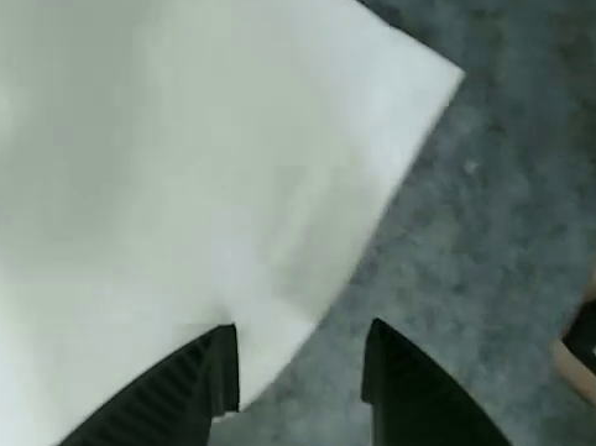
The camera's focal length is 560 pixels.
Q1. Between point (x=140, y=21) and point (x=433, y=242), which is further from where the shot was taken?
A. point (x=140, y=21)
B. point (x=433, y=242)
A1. B

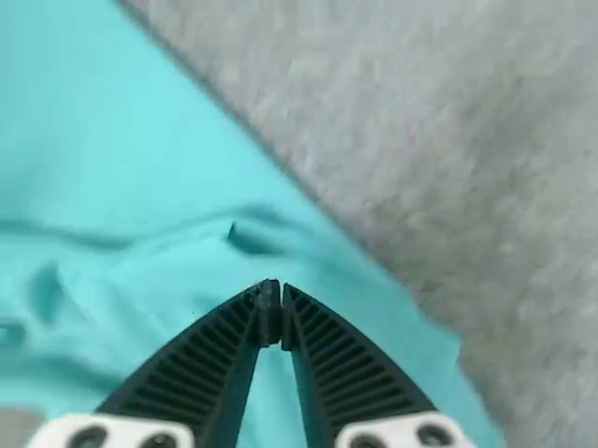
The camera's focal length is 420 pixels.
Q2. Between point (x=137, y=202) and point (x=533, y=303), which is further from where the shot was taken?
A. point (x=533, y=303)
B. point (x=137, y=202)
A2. A

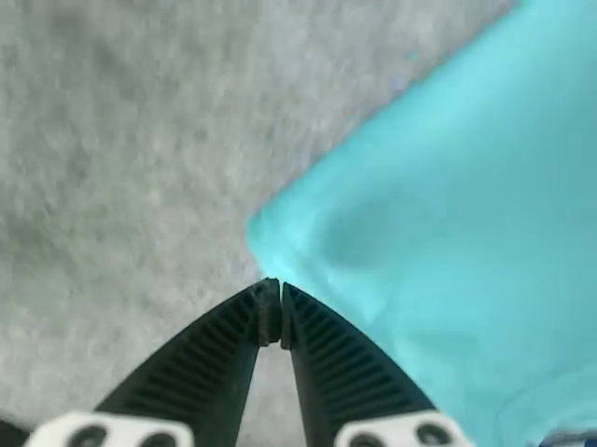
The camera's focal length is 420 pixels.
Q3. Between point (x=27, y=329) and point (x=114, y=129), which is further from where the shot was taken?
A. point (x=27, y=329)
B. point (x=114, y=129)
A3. A

